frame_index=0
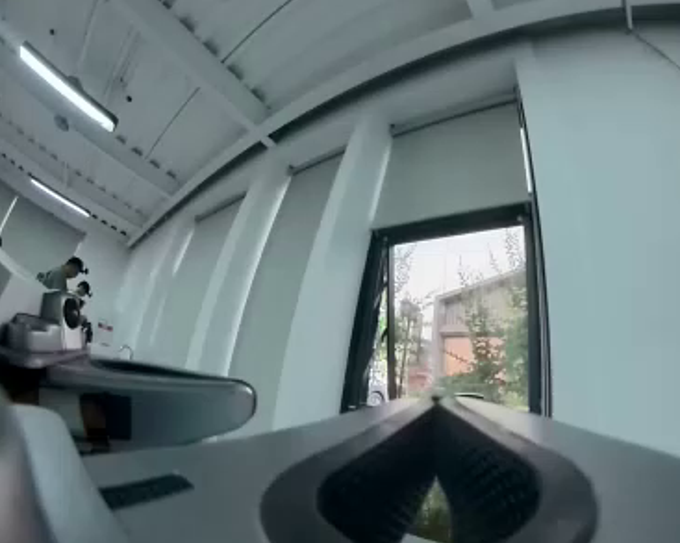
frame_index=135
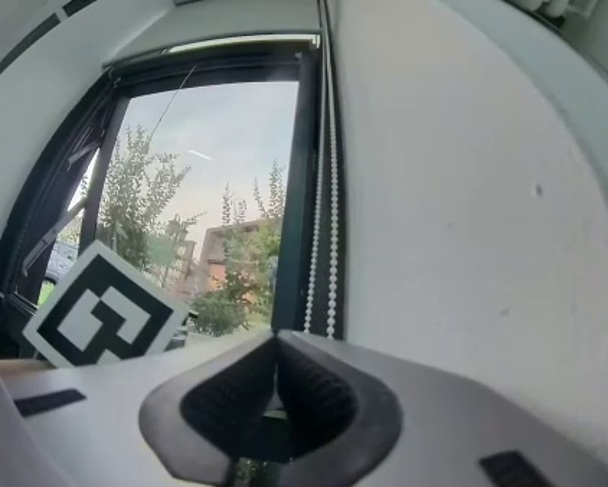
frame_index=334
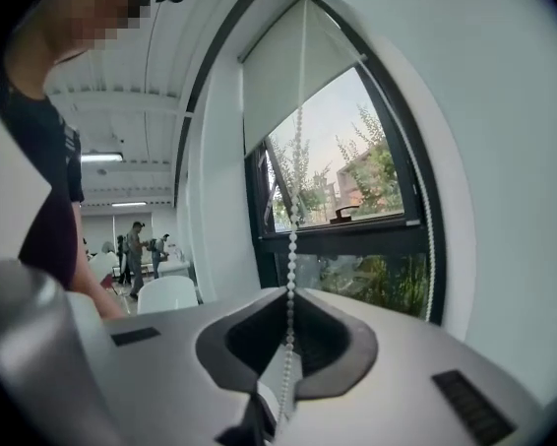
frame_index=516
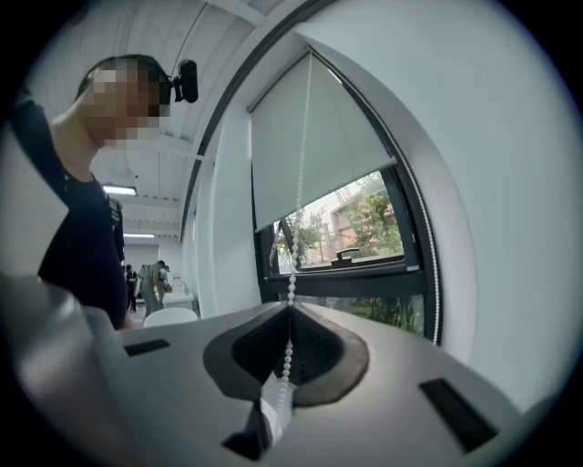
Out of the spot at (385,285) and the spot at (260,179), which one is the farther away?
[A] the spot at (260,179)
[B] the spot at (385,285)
A
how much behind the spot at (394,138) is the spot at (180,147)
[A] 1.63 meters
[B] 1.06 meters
B
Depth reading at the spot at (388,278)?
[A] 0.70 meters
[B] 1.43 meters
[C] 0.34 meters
C
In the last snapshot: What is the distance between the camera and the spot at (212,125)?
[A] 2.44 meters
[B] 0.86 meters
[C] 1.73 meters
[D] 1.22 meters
D
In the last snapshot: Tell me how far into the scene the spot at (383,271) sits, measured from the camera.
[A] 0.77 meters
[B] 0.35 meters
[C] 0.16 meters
B
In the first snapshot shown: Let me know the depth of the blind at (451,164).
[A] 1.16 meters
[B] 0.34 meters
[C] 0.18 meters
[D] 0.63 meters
A
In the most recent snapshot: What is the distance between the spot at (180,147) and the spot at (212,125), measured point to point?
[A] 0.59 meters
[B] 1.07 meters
A
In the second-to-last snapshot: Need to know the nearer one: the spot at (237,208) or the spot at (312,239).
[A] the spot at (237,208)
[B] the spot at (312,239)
B
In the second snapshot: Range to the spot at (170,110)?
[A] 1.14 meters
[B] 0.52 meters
B
